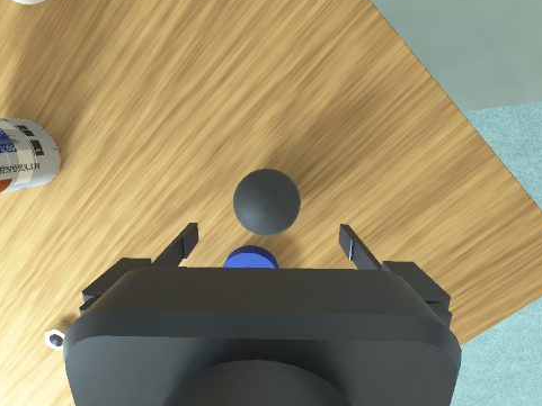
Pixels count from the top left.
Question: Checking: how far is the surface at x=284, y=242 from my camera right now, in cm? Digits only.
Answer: 28.9

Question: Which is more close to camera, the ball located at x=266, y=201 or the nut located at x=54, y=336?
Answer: ball

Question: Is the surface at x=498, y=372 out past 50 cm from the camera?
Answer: Yes.

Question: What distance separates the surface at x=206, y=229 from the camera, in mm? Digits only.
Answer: 291

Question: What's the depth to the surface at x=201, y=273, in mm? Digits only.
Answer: 68

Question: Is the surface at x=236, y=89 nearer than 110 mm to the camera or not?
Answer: No.

